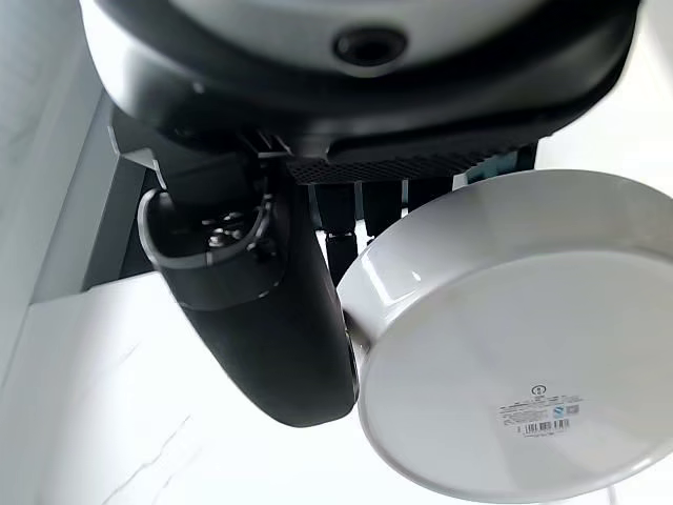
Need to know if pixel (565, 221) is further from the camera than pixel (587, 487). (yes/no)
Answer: No.
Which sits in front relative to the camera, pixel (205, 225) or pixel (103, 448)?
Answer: Pixel (205, 225).
